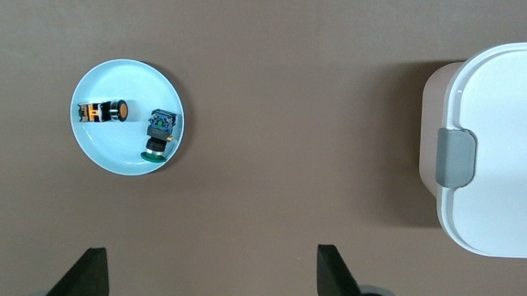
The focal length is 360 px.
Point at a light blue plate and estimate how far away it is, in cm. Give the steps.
Pixel: (112, 144)
Edge pixels: (127, 59), (127, 174)
Apparent size = 174 - 59 = 115 px
Physical size ≈ 18.3 cm
Depth = focal length × physical size / apparent size = 360 × 18.3 / 115 = 57.3 cm
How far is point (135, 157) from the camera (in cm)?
57.7
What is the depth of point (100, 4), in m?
0.543
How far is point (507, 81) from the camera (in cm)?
35.9
